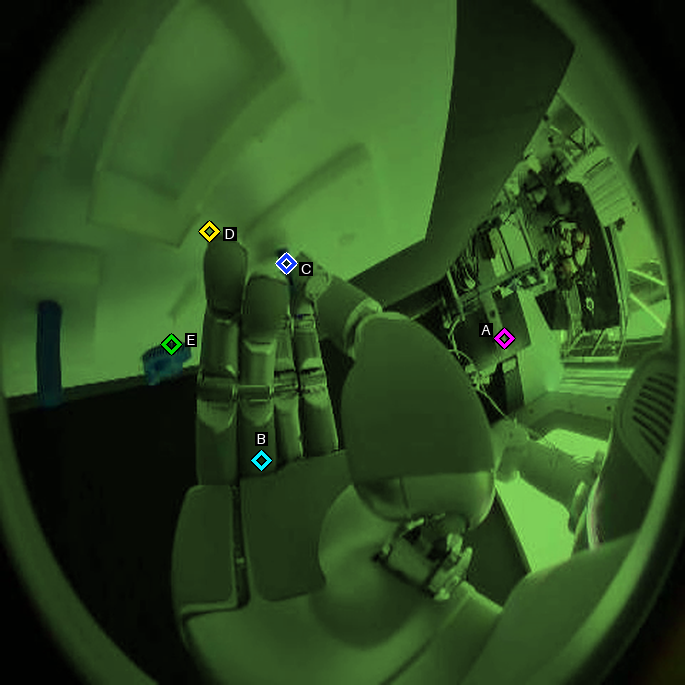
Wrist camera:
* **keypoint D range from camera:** 8 cm
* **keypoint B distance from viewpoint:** 8 cm
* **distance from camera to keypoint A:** 93 cm
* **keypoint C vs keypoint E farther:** keypoint E
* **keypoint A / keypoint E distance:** 144 cm
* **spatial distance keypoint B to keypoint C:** 9 cm
